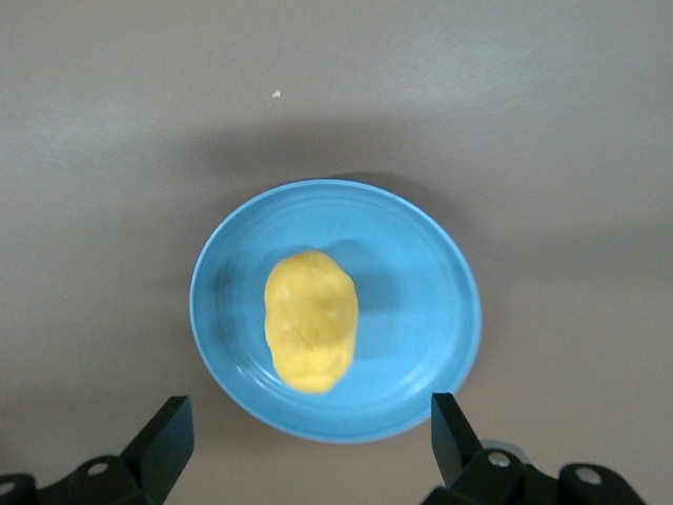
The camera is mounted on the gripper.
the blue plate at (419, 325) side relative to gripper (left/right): Right.
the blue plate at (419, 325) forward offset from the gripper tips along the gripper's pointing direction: 13.1 centimeters.
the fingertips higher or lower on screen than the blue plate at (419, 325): Lower.
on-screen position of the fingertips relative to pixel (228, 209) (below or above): Below.
